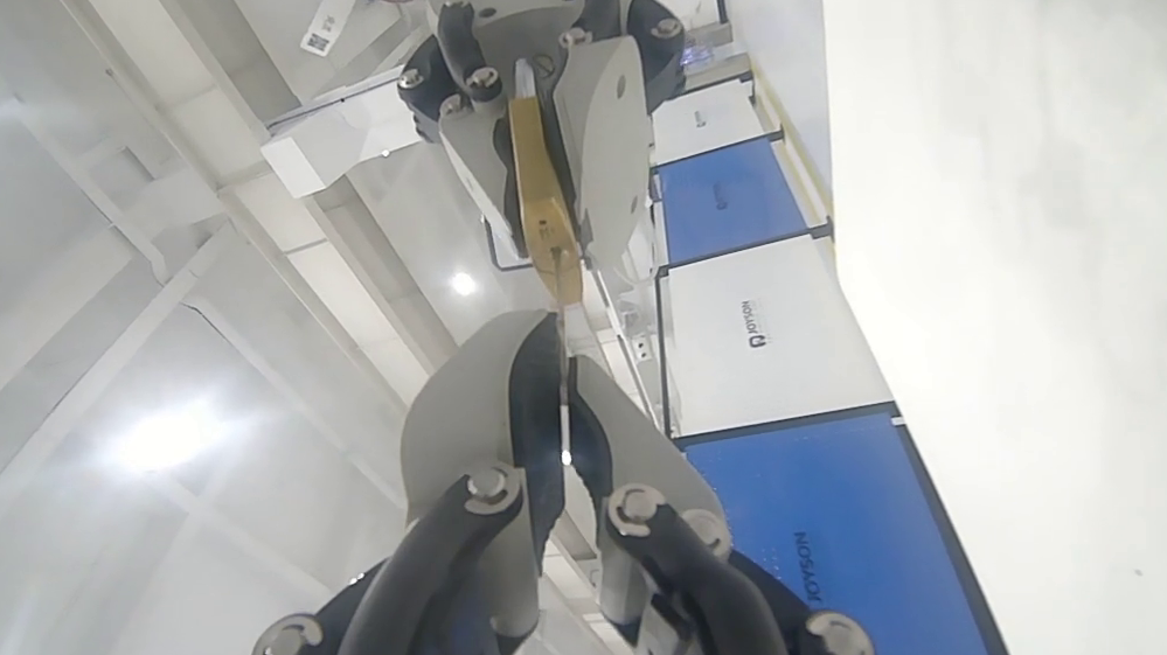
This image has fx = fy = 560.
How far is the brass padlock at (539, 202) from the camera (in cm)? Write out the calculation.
Physical size ~ 5.1 cm
Edge pixels: (512, 99), (568, 306)
Apparent size = sqrt((568 - 512)**2 + (306 - 99)**2) = 214 px
Depth = focal length * physical size / apparent size = 560 * 5.1 / 214 = 13.3 cm
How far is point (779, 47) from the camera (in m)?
3.78
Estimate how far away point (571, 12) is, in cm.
16.2
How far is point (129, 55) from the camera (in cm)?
299.7
